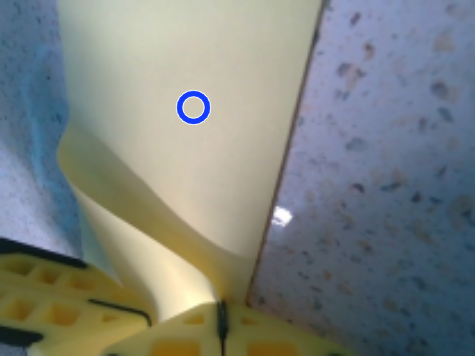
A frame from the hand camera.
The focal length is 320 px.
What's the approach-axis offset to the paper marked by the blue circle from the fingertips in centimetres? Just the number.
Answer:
1.6
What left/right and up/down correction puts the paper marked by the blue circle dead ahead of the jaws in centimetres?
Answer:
left by 0.8, up by 5.7
